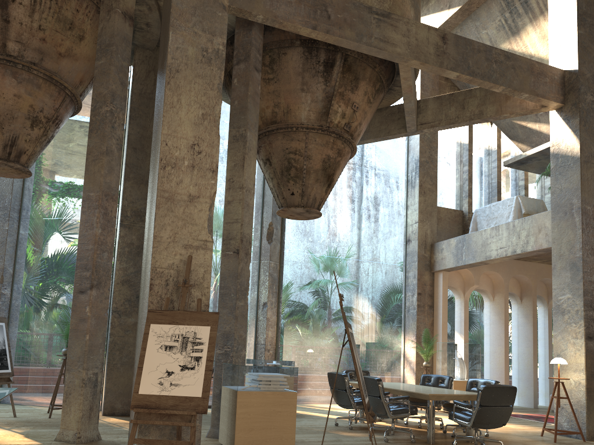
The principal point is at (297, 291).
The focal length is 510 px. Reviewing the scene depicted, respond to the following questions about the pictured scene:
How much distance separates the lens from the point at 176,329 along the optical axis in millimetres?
4793

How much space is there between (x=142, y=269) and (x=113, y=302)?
2841mm

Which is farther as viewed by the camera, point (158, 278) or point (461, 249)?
point (461, 249)

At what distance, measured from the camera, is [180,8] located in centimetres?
555

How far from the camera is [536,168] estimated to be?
13179 mm

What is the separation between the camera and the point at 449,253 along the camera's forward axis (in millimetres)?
12156

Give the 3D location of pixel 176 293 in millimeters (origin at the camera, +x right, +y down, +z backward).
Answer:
(-1245, 22, -5249)

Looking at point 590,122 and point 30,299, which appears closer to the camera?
point 590,122

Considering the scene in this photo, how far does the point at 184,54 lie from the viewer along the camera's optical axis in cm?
552

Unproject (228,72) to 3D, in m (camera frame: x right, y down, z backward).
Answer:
(-1.19, -3.81, -8.85)

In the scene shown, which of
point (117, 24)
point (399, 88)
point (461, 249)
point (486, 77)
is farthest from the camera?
point (461, 249)

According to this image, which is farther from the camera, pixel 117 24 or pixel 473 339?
pixel 473 339

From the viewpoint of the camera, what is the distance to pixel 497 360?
13204 millimetres

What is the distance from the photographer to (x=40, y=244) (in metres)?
36.9

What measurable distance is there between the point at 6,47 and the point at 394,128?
6.93 m

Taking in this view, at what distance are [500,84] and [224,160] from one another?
40514 mm

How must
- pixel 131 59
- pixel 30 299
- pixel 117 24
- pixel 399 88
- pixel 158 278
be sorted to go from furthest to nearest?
pixel 30 299, pixel 399 88, pixel 131 59, pixel 117 24, pixel 158 278

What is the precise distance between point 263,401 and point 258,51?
16.7ft

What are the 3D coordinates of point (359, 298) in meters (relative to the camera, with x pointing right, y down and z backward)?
(6.73, 0.73, -55.02)

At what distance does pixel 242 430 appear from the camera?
5768 millimetres

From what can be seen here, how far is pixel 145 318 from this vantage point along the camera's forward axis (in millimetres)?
5253

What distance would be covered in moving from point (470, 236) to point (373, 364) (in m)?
40.1

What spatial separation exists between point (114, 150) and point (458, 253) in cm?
810
